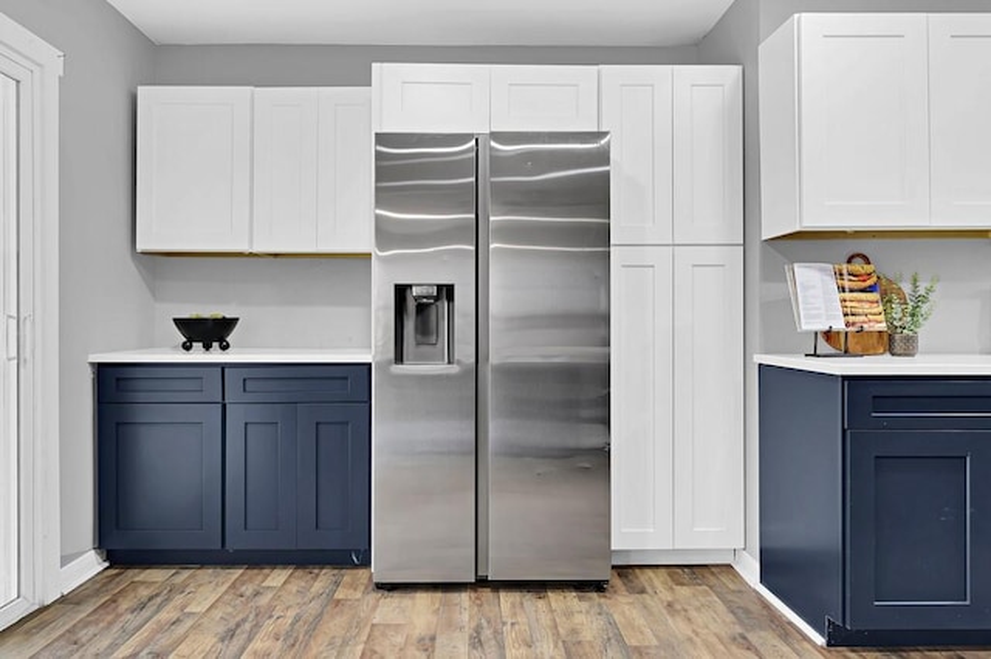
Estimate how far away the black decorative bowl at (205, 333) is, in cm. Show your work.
Edge pixels: (172, 321), (239, 320)
Real size ~ 31.0 cm
Size in pixels = sqrt((239 - 172)**2 + (321 - 320)**2) = 67 px
Focal length ~ 800 px
Distance from the camera = focal length * real size / size in pixels = 800 * 31.0 / 67 = 370.1 cm
